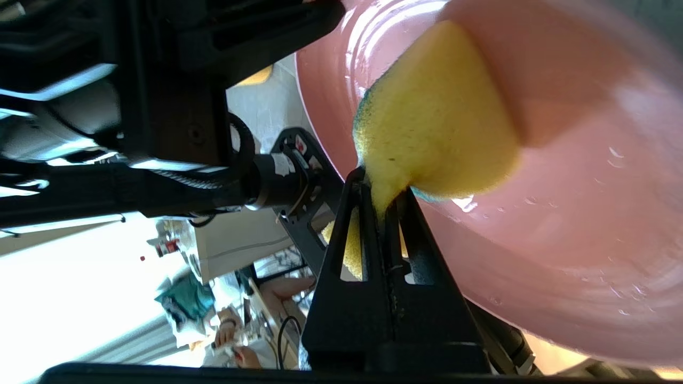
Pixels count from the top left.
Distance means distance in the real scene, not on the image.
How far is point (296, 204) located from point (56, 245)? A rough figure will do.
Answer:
354 centimetres
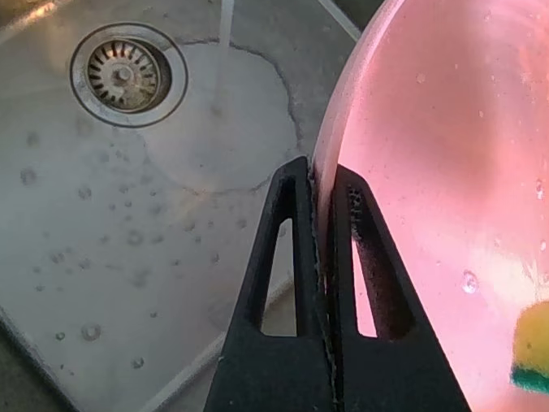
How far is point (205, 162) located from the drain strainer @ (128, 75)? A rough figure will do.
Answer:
12 centimetres
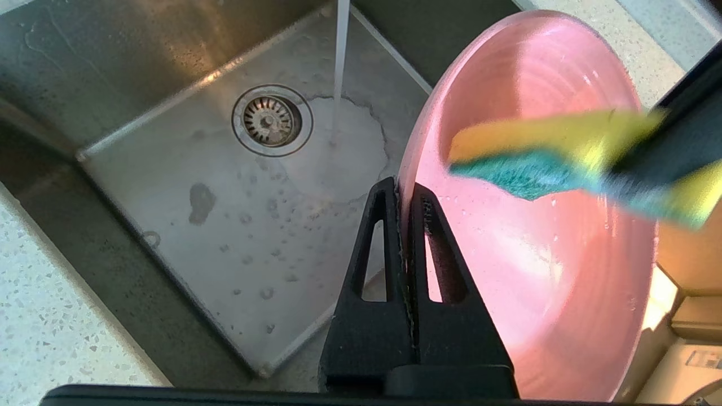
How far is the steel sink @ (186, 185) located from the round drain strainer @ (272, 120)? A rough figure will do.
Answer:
15 centimetres
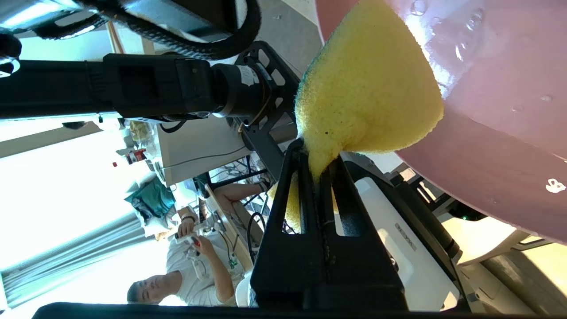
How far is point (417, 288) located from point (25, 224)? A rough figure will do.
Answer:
449 centimetres
